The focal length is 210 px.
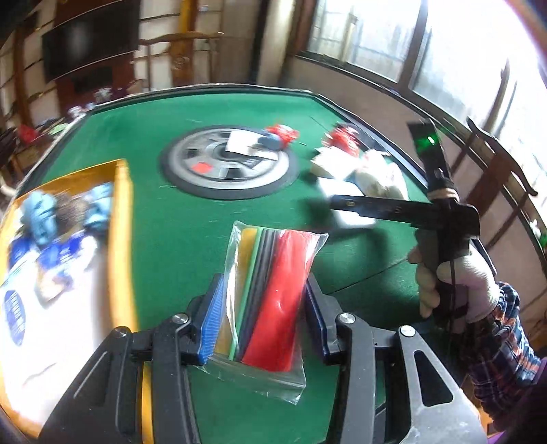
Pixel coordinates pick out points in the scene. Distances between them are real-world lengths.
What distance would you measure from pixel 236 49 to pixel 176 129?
2019 mm

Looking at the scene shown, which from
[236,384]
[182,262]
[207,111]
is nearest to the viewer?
[236,384]

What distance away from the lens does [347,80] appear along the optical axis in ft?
3.908

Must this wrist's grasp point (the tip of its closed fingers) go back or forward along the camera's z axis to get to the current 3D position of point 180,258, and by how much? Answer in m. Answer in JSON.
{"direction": "forward", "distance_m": 0.069}

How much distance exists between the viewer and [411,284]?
21.3cm

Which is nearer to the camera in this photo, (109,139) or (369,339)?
(369,339)

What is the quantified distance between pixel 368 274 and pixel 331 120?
0.487 m

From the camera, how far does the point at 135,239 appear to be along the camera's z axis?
0.670 ft

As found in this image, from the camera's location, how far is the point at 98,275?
0.163m

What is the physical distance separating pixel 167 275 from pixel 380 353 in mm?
185

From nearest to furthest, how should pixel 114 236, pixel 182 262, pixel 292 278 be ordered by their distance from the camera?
pixel 292 278 < pixel 114 236 < pixel 182 262

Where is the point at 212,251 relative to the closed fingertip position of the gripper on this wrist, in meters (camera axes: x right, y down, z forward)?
(-0.051, -0.008, 0.080)

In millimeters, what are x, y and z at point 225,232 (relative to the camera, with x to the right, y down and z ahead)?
(-41, 8, 230)

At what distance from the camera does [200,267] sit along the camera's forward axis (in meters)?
0.198

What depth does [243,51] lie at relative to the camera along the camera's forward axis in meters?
1.616

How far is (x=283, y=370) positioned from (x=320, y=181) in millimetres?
275

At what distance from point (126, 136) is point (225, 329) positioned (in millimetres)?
436

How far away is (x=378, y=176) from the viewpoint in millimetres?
292

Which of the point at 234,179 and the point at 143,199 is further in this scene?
the point at 234,179

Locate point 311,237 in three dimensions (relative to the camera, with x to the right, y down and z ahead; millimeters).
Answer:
(28, 7, 122)

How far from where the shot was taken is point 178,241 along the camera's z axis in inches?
8.35

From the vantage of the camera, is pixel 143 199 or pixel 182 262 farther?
pixel 143 199

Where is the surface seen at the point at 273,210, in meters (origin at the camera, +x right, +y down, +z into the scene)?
(0.013, -0.018, 0.262)

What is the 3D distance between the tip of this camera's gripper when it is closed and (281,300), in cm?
3.0

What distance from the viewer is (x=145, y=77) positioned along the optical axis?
5.329 feet

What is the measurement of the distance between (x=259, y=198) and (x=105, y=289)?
0.698 ft

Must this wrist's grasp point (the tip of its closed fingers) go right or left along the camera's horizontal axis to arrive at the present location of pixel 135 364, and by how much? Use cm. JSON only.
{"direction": "left", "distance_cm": 4.9}
